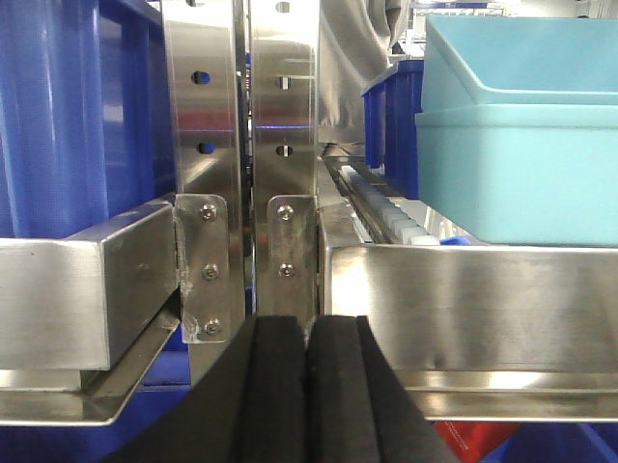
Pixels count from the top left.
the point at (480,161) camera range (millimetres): 340
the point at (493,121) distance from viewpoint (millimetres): 330
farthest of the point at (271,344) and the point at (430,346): point at (430,346)
